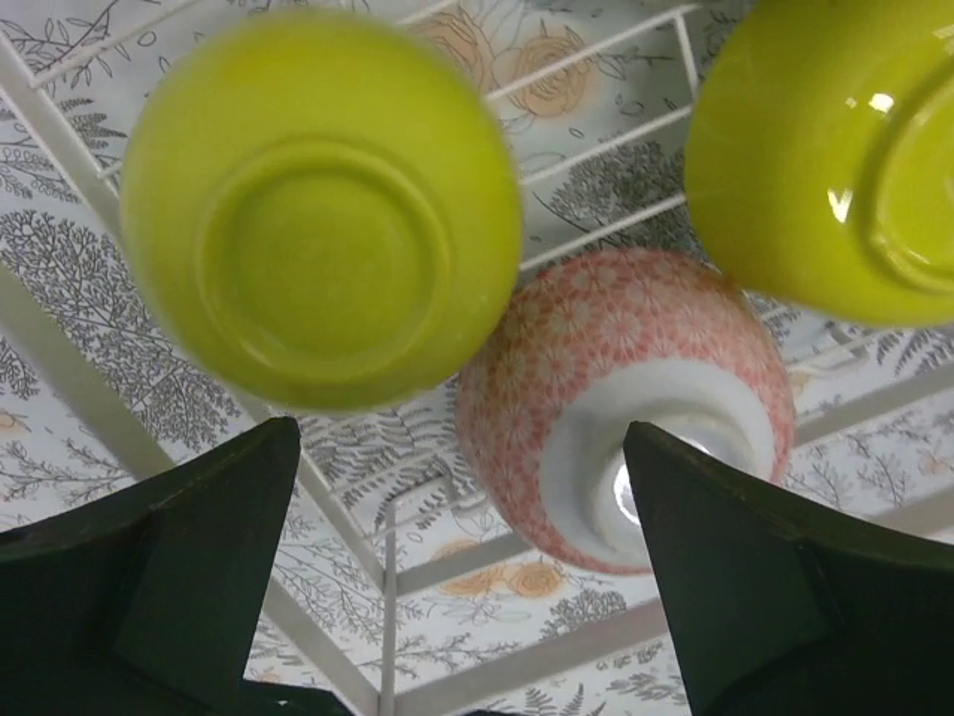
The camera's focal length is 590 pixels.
The rack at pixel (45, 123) lies ahead of the gripper tips, along the gripper axis, by 10.8 centimetres.
In the gripper's forward direction, the gap from the tips to the yellow-green ceramic bowl at pixel (820, 149) measures 4.2 centimetres.
